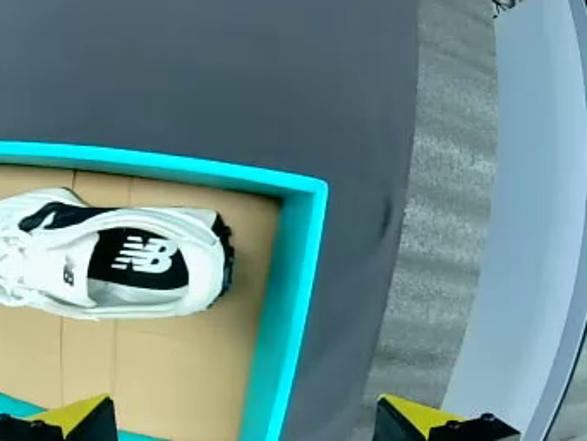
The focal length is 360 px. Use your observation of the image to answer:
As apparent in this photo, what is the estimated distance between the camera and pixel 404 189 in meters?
0.376

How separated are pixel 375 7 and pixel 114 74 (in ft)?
0.979

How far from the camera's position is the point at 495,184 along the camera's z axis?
40.5 cm

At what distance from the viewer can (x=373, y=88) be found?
36.7cm

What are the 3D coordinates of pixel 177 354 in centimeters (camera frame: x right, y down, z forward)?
(-11.6, 13.5, 33.6)

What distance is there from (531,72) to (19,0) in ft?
2.282

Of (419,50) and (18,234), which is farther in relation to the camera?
(419,50)

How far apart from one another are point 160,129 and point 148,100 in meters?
0.034

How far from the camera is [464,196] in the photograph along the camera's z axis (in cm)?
39.4

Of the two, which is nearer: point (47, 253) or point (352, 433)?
point (47, 253)

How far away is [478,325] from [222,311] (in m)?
0.382

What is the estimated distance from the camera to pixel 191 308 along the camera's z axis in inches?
9.00

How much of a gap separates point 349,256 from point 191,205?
16.5cm

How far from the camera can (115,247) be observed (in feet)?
0.922

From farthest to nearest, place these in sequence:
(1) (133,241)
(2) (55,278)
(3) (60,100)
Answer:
1. (3) (60,100)
2. (1) (133,241)
3. (2) (55,278)

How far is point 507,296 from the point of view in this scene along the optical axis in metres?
0.477

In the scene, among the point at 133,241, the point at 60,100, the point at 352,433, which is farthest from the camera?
the point at 352,433

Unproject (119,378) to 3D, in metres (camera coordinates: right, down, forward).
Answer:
(-0.182, 0.165, 0.325)

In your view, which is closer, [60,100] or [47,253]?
[47,253]

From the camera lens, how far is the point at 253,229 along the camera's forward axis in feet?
1.133

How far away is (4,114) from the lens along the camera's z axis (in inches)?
11.75

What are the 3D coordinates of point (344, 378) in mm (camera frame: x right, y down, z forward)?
(59, 171, 371)

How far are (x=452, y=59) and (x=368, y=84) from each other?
13.2 centimetres
